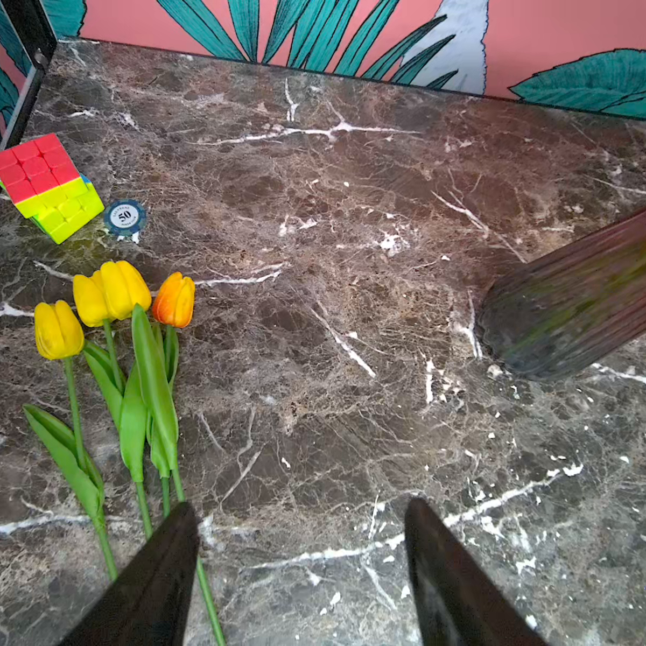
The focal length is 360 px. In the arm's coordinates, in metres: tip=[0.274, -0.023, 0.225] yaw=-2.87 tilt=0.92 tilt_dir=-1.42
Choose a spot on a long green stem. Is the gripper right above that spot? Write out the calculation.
Long green stem: at (68, 362)
Spot straight below the gripper: (257, 504)
Gap right in the picture ≈ -0.159 m
Gap up in the picture ≈ 0.099 m
Picture right, in the arm's axes = (cos(yaw), sin(yaw)) = (cos(-2.87), sin(-2.87)) = (-0.963, -0.268)
Picture up, in the arm's axes = (-sin(yaw), cos(yaw)) = (0.268, -0.963)
Move = gap right * picture right + gap up * picture up = -0.159 * (-0.963, -0.268) + 0.099 * (0.268, -0.963) = (0.180, -0.053) m
Target = tip + move = (0.274, -0.023) + (0.180, -0.053) = (0.454, -0.076) m
Length of the move = sqrt(0.180^2 + (-0.053)^2) = 0.188 m
Lined up (within 0.02 m)? 0.188 >= 0.02, so no
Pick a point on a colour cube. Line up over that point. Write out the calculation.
Colour cube: at (54, 198)
Spot straight below the gripper: (257, 504)
Gap right in the picture ≈ -0.185 m
Gap up in the picture ≈ 0.222 m
Picture right, in the arm's axes = (cos(yaw), sin(yaw)) = (cos(-2.87), sin(-2.87)) = (-0.963, -0.268)
Picture up, in the arm's axes = (-sin(yaw), cos(yaw)) = (0.268, -0.963)
Move = gap right * picture right + gap up * picture up = -0.185 * (-0.963, -0.268) + 0.222 * (0.268, -0.963) = (0.238, -0.164) m
Target = tip + move = (0.274, -0.023) + (0.238, -0.164) = (0.512, -0.187) m
Length of the move = sqrt(0.238^2 + (-0.164)^2) = 0.289 m
Lined up before the move (within 0.02 m)? 0.289 >= 0.02, so no
